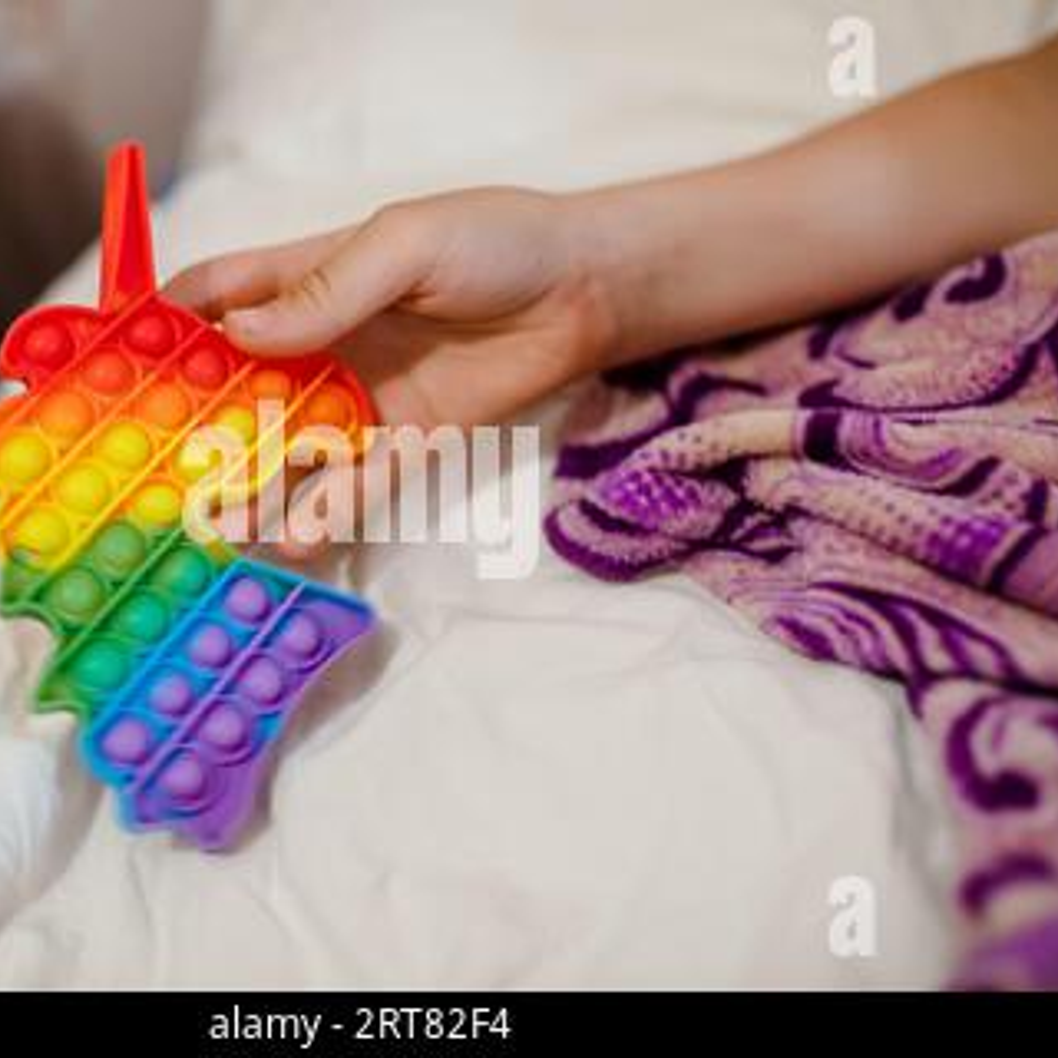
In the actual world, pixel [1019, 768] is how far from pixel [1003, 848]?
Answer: roughly 2.0 centimeters
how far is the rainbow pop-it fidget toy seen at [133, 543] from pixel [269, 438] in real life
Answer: roughly 5.0 centimeters
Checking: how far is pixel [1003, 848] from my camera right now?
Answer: roughly 37.0 centimeters
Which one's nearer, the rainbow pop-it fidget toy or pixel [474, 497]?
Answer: the rainbow pop-it fidget toy
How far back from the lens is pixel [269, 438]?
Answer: roughly 45.4 centimeters
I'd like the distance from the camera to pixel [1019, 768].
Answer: roughly 37.7 centimeters
